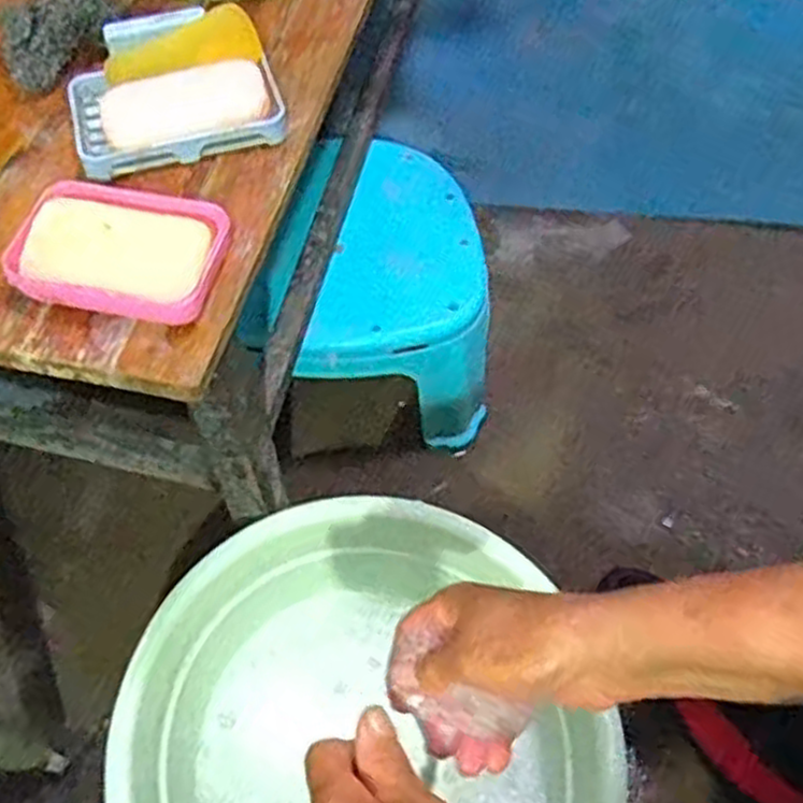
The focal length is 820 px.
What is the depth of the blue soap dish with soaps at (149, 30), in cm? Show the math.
Endpoints: (70, 114), (271, 70)
Real span ~ 12.8 cm
Apparent span = sqrt((271 - 70)**2 + (114 - 70)**2) = 206 px
Distance = focal length * real span / apparent span = 820 * 12.8 / 206 = 51.0 cm
